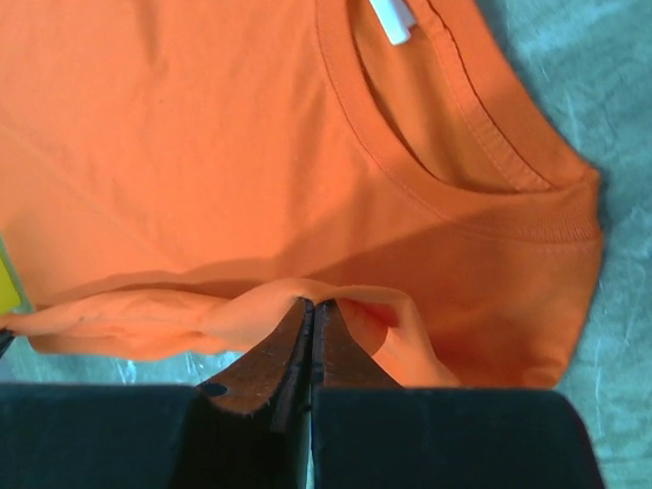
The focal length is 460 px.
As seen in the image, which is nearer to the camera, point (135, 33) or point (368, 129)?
point (368, 129)

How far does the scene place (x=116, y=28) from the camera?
1.047ft

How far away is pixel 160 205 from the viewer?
351 mm

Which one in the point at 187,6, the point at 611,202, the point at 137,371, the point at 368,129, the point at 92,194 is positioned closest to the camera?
the point at 611,202

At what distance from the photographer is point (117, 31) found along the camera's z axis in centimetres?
31.9

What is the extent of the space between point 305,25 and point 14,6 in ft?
1.005

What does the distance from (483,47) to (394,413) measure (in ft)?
0.619

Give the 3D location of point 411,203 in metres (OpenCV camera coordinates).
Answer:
(0.041, -0.020, 0.224)

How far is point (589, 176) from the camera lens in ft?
0.576

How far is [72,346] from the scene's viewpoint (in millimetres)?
487

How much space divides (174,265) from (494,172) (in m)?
0.260

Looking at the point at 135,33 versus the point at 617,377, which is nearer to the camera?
the point at 617,377

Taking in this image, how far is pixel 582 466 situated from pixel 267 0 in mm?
259

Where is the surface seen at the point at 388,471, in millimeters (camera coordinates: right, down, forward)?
(4, 15, 30)

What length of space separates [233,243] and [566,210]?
20.8 cm

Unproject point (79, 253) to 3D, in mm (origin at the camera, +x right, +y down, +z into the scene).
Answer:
(-244, 9, 457)

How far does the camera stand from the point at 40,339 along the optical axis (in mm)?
526

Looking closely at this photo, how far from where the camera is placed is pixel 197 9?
0.890 ft

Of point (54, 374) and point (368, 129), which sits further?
point (54, 374)

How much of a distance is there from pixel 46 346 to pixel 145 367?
0.166m

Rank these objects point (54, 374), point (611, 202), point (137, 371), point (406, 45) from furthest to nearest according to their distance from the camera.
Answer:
point (54, 374) > point (137, 371) > point (406, 45) > point (611, 202)

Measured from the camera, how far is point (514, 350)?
0.701 ft

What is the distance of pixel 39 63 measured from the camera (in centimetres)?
39.3
